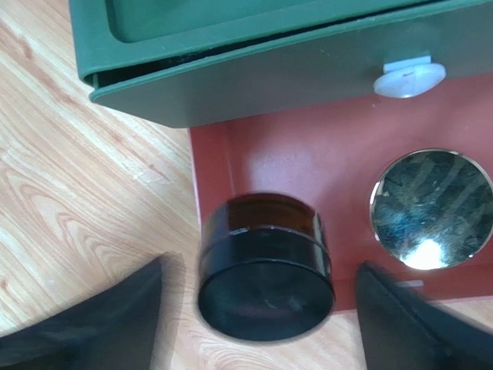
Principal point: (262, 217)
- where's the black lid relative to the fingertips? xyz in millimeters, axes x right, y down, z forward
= (1, -1, -27)
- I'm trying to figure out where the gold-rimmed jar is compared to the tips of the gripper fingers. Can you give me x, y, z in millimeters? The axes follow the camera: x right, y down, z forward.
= (79, -21, 51)
